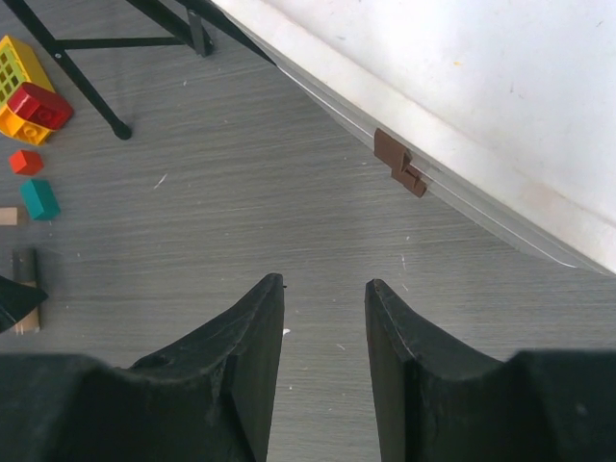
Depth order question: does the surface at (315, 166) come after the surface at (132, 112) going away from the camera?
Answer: No.
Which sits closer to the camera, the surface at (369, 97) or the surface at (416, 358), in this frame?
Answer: surface at (416, 358)
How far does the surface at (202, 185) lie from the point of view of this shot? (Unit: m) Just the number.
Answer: 0.506
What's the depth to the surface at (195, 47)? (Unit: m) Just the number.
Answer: 0.477
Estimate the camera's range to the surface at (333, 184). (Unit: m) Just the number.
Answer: 0.452
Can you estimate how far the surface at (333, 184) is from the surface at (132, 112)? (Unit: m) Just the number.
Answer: 0.284
